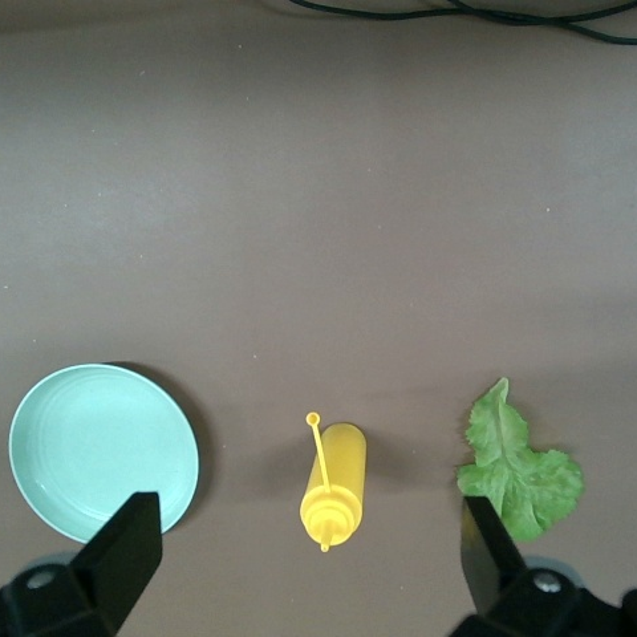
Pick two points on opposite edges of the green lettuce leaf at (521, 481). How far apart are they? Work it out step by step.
Actual size: about 14.1 cm
Endpoints: (468, 417), (554, 521)
Size in the image = sqrt((554 - 468)^2 + (521 - 417)^2) = 135 px
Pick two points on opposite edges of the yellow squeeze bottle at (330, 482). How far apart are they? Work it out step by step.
Actual size: about 4.7 cm
Endpoints: (308, 481), (364, 485)
Size in the image = sqrt((364 - 308)^2 + (485 - 481)^2) = 56 px
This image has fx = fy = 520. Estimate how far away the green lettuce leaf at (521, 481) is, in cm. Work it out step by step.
Distance = focal length * actual size / size in the image = 520 * 14.1 / 135 = 54.3 cm
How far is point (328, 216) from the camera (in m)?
0.493
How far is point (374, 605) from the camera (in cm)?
55.8
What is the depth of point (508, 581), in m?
0.111
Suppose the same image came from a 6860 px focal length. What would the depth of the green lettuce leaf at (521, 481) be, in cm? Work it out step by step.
Distance = focal length * actual size / size in the image = 6860 * 14.1 / 135 = 716.5 cm
